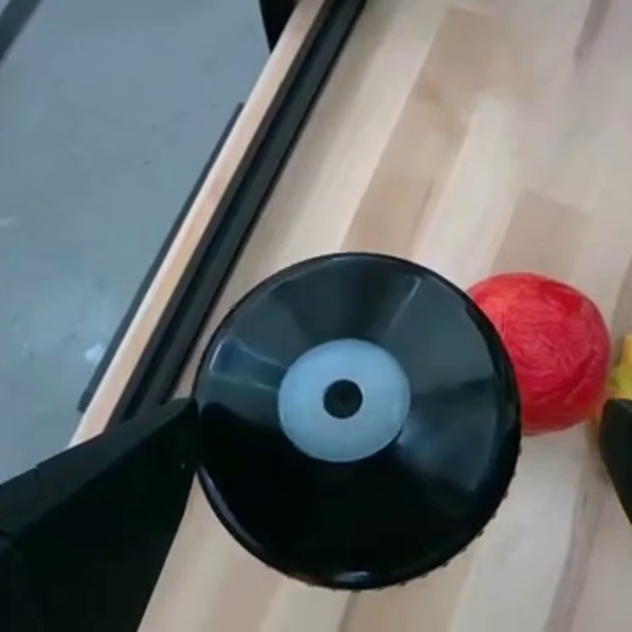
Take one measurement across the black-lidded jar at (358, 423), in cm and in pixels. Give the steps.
Actual size ≈ 6.3 cm
Edges: (351, 253), (366, 588)
Size in the image = sqrt((366 - 351)^2 + (588 - 253)^2) = 335 px
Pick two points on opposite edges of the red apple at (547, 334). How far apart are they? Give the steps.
Actual size ≈ 7.4 cm
Edges: (523, 272), (582, 422)
Size in the image = sqrt((582 - 523)^2 + (422 - 272)^2) = 161 px
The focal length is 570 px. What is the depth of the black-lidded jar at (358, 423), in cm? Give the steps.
Depth = focal length * actual size / size in the image = 570 * 6.3 / 335 = 10.7 cm
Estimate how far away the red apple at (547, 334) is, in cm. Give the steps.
Depth = focal length * actual size / size in the image = 570 * 7.4 / 161 = 26.2 cm
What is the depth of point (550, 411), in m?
0.253
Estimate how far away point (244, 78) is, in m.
1.375
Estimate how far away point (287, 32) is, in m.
0.377
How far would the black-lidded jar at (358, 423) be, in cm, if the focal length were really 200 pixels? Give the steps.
Depth = focal length * actual size / size in the image = 200 * 6.3 / 335 = 3.8 cm
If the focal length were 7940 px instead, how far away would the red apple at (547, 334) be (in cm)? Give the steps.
Depth = focal length * actual size / size in the image = 7940 * 7.4 / 161 = 364.9 cm
